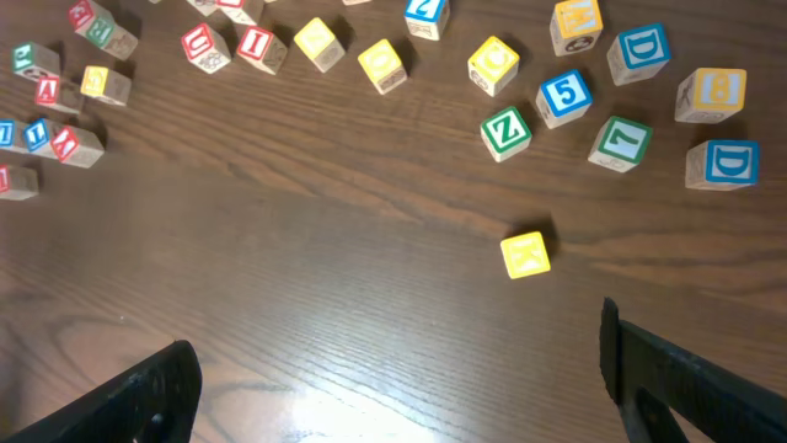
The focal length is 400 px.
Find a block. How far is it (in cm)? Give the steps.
Pixel: (722, 161)
Edge pixels: (722, 140), (722, 190)
Size in pixels = 190 − 140 = 50 px
True size ≈ 3.5 cm
Distance from the camera = focal length × true size / size in pixels = 400 × 3.5 / 50 = 28.0 cm
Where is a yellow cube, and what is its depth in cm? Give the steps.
Pixel: (523, 247)
Edge pixels: (504, 260), (545, 250)
Size in pixels = √((545 − 504)² + (260 − 250)²) = 42 px
True size ≈ 3.1 cm
Distance from the camera = focal length × true size / size in pixels = 400 × 3.1 / 42 = 29.5 cm
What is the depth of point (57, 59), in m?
0.47
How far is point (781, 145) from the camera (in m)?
0.29
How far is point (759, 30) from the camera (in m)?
0.30
